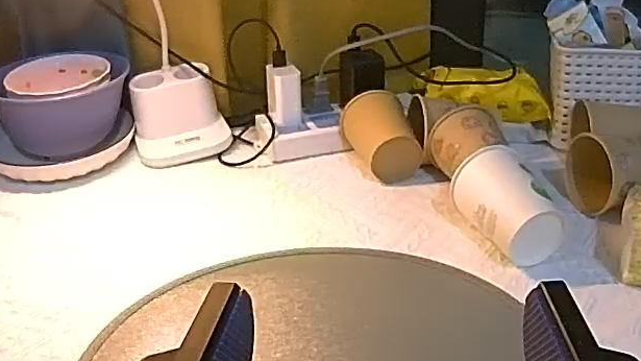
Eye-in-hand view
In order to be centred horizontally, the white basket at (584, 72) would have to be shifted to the left.
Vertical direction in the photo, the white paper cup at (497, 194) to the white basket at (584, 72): up.
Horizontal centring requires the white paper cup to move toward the left.
